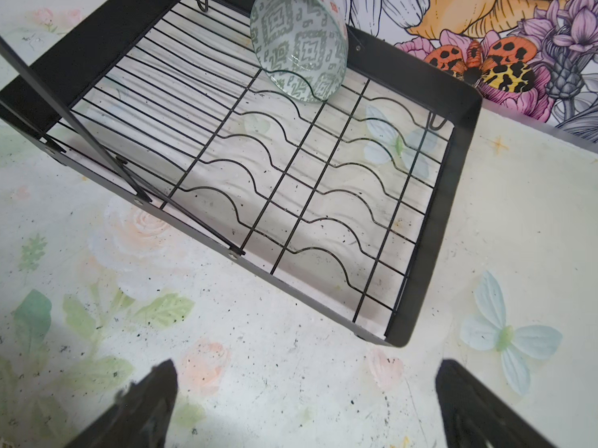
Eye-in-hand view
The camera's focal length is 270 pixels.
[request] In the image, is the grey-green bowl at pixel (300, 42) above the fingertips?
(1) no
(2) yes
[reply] 2
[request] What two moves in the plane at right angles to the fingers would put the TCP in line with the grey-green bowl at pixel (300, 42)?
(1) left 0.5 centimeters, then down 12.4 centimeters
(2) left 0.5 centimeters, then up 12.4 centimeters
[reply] 2
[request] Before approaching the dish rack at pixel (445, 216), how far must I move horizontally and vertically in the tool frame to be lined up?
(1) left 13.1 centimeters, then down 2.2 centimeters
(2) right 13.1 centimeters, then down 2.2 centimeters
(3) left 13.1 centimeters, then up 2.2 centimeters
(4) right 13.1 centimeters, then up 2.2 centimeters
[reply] 2
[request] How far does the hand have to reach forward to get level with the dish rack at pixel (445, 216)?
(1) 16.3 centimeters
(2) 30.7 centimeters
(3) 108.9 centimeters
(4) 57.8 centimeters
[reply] 1
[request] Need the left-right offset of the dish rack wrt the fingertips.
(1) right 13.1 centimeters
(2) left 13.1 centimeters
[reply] 1
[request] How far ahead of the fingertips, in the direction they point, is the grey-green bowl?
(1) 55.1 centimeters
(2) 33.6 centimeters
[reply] 2
